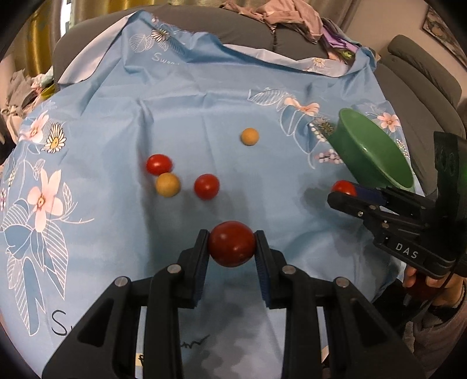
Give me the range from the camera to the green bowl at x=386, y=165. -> 29.8 cm
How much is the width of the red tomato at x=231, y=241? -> 3.0 cm
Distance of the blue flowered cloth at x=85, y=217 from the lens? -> 14.2 cm
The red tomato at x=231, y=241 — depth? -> 10.1 cm
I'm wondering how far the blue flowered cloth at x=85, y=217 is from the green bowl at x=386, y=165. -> 54.4 cm
